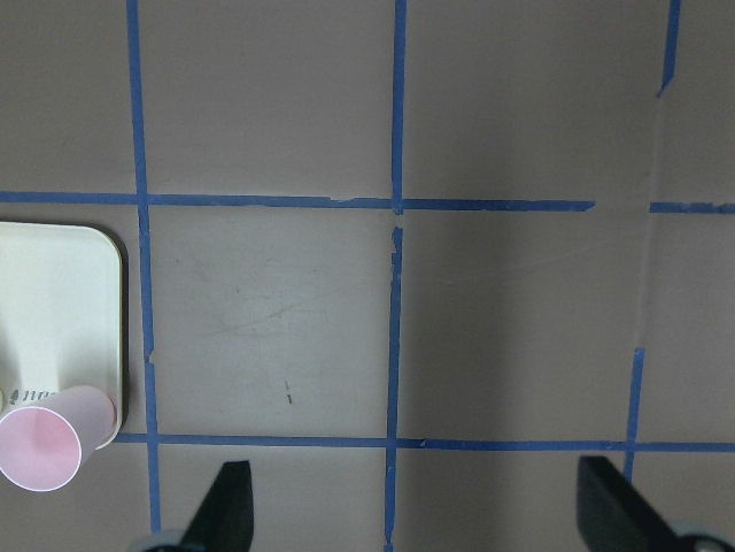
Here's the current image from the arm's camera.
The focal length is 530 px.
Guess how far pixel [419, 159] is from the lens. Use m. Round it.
Around 0.50 meters

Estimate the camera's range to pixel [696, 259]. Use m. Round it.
Around 0.51 meters

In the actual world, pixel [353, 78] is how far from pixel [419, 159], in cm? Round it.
Around 9 centimeters

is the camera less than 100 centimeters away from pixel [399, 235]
Yes

